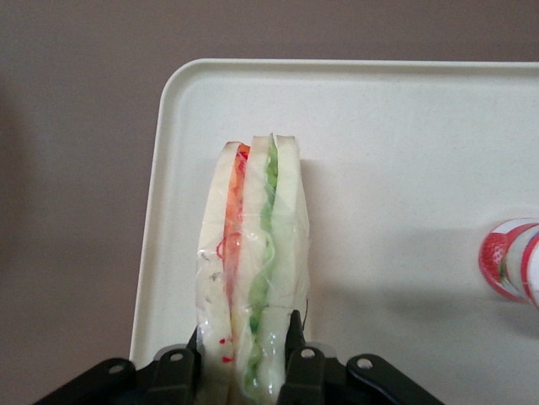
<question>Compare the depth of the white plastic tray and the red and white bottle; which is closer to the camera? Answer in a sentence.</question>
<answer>Comparing the white plastic tray and the red and white bottle, the smaller distance from the camera belongs to the red and white bottle.</answer>
